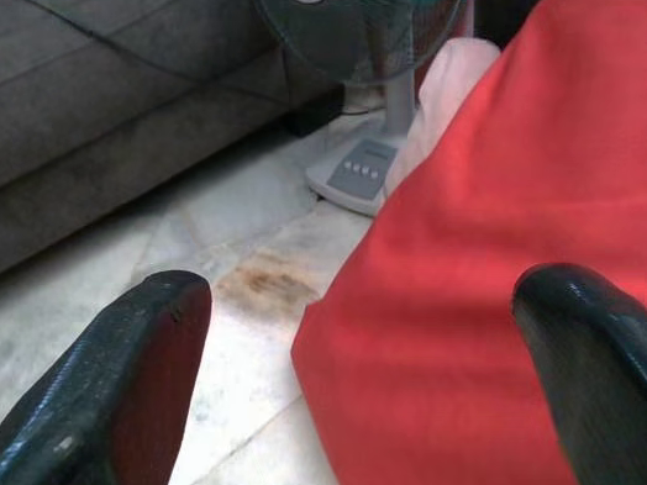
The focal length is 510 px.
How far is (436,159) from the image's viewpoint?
416mm

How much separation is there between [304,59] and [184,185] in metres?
0.382

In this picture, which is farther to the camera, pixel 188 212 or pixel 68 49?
pixel 188 212

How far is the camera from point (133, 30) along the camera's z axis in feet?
2.140

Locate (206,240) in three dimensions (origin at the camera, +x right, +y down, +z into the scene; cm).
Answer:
(-19.4, -0.4, 83.5)

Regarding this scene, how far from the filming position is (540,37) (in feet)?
1.184

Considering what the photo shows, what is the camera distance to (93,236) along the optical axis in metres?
0.878

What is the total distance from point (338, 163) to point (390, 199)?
38.9 cm

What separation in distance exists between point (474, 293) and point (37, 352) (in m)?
0.650

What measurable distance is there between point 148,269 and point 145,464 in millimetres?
783

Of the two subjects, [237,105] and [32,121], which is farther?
[237,105]

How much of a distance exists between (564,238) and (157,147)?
25.73 inches

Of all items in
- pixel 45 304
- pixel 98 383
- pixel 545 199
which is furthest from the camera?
pixel 45 304

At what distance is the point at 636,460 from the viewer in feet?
0.208

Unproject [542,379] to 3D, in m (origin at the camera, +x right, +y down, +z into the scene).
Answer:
(0.041, 0.026, 0.092)

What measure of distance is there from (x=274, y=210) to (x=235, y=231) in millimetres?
76

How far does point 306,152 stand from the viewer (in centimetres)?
96.0

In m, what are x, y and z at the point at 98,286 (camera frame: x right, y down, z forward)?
(-0.358, 0.071, 0.796)

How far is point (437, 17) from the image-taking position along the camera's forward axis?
56.6 centimetres

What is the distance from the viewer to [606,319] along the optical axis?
0.072 m

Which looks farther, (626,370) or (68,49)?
(68,49)

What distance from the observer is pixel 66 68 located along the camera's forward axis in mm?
624

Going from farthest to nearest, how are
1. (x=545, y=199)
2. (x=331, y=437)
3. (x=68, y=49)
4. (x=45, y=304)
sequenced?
(x=45, y=304)
(x=68, y=49)
(x=331, y=437)
(x=545, y=199)
